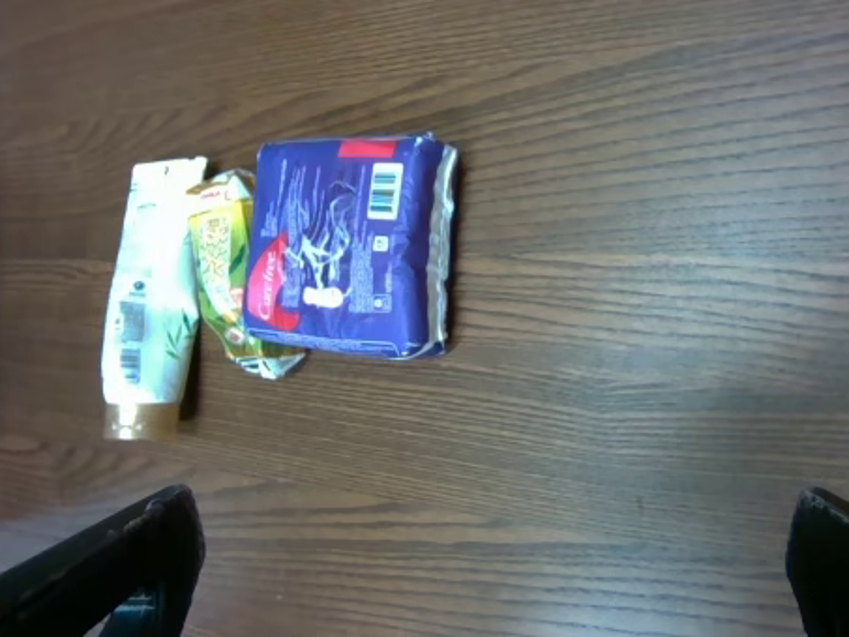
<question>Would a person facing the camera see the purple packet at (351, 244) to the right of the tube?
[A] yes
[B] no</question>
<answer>B</answer>
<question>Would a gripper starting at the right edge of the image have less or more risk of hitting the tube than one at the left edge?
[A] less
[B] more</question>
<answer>A</answer>
